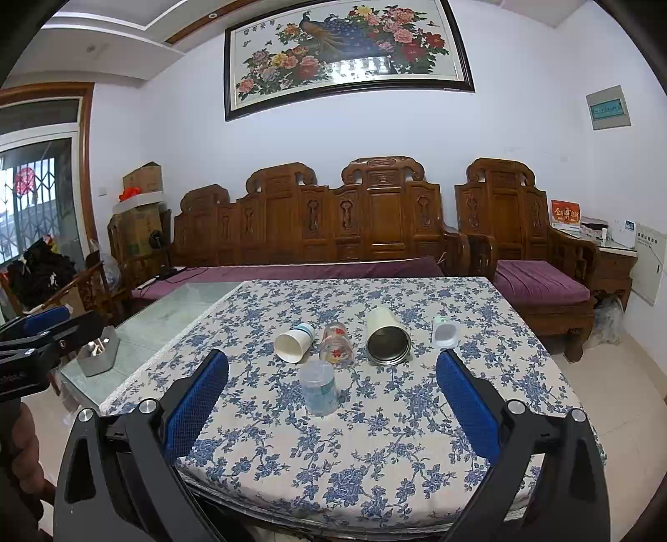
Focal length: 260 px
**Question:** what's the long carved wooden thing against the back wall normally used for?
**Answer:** It's used for sitting on.

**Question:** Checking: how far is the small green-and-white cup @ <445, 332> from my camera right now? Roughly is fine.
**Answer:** About 0.5 meters from the camera.

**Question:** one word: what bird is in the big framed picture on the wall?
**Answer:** Peacock

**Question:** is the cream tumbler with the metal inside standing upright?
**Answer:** No, it's lying on its side.

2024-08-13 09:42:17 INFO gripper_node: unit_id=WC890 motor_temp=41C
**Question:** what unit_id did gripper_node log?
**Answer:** The logged unit_id is WC890.

